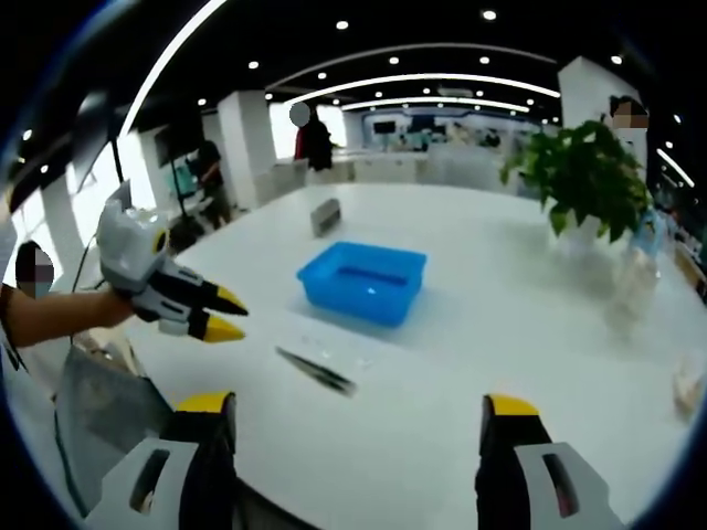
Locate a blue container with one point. x=363, y=281
